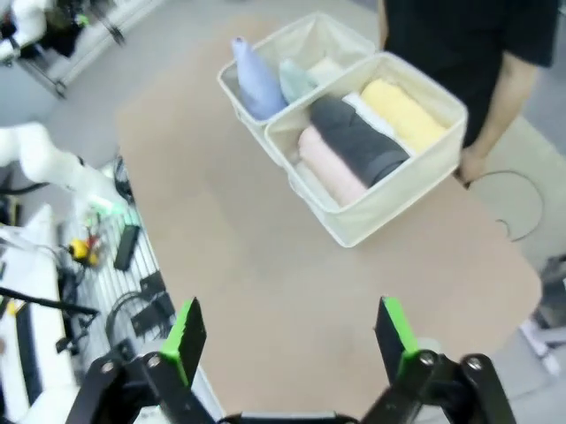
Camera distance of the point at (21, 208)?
9.1 ft

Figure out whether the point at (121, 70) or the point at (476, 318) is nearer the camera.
The point at (476, 318)

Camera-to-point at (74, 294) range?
3.0 ft

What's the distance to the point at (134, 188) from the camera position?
2.6 ft

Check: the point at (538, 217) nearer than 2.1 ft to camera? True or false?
False

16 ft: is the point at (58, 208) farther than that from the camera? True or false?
False

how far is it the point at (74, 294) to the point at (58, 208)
6.6 ft

